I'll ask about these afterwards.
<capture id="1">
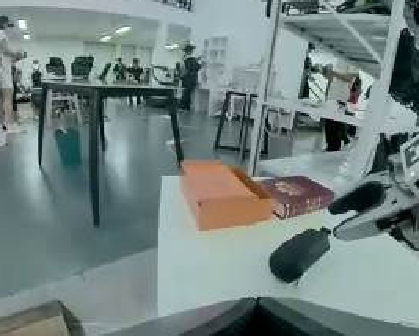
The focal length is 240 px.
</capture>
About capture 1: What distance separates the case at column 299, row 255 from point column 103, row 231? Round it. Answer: 115cm.
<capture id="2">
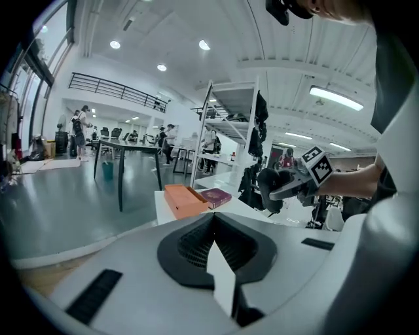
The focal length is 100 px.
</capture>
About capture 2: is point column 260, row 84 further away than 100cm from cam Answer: Yes.
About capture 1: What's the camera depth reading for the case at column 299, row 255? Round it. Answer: 38cm.
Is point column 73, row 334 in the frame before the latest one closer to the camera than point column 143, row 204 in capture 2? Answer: Yes.
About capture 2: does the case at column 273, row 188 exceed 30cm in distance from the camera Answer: No.
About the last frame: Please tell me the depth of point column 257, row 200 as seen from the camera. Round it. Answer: 141cm.
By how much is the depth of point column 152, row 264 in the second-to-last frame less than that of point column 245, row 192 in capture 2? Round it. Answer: 30cm.
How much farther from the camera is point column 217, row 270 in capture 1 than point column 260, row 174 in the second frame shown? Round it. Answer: 16cm.
